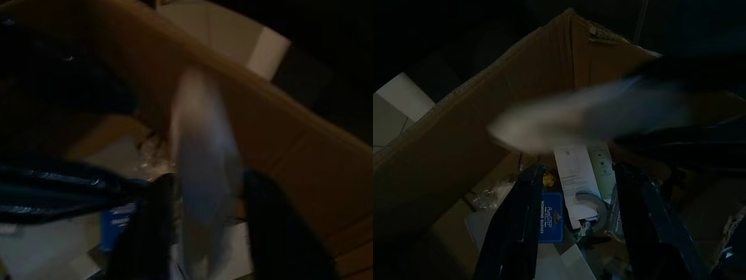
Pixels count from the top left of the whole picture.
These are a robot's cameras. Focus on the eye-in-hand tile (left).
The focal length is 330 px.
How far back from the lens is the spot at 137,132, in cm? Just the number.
39.8
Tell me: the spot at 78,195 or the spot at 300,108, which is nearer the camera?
spot at 78,195
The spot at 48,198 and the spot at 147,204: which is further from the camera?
spot at 48,198
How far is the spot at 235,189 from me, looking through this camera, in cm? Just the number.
9.7
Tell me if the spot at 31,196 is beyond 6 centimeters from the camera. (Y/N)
Y
